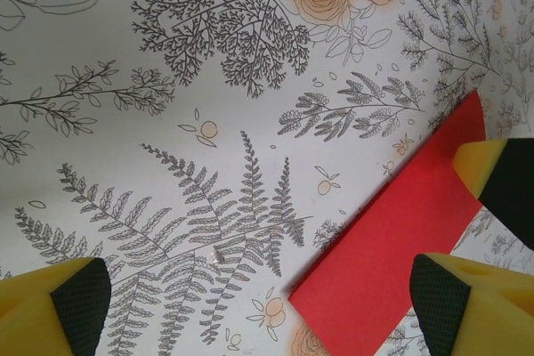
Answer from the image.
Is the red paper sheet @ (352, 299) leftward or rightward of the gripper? right
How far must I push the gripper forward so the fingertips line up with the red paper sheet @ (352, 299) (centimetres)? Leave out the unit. 7.3
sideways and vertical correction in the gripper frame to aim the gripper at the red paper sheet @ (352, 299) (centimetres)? 5.7 right, then 9.9 down
